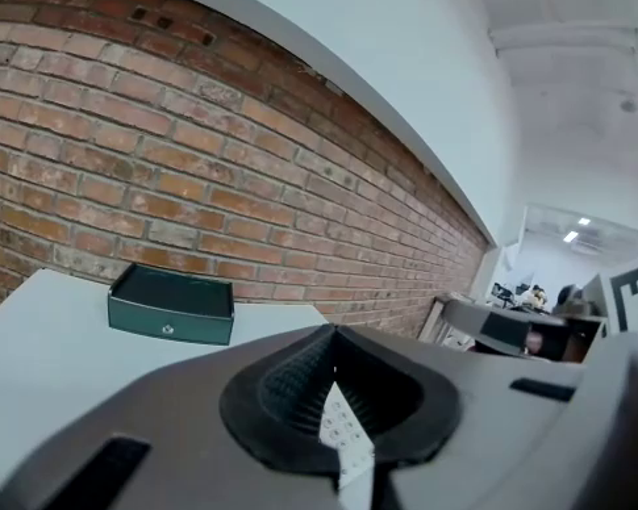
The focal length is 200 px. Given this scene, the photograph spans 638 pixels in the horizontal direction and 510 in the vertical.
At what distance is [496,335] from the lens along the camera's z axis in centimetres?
11.7

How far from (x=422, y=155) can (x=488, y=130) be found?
0.826 meters

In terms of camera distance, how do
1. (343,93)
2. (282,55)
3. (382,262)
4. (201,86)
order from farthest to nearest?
(382,262) → (343,93) → (282,55) → (201,86)

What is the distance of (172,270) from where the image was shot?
45.2 centimetres

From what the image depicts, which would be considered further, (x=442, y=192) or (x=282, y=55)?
(x=442, y=192)

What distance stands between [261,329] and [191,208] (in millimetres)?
343

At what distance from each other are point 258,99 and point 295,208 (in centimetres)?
31.3

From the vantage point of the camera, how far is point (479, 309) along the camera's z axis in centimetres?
13.0

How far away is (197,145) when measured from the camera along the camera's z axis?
381 mm

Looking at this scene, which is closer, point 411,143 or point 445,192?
point 411,143

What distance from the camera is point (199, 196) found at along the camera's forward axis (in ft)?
1.402

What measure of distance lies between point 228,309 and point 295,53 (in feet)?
2.053

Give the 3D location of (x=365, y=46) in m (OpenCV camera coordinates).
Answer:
(0.109, -0.526, 0.334)

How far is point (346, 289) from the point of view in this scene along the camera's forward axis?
2.675ft

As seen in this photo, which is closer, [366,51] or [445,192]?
[366,51]

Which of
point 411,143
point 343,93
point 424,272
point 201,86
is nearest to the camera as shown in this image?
point 201,86

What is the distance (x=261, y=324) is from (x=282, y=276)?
0.534ft

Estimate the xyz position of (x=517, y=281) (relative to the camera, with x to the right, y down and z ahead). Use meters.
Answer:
(5.900, 1.032, 4.408)

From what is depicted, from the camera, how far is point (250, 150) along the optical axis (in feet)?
1.466

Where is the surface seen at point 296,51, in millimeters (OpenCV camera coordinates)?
(-66, -488, 337)

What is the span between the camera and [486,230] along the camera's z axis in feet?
4.751

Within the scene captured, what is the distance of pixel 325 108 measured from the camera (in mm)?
494

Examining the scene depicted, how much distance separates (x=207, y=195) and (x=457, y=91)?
1068 mm
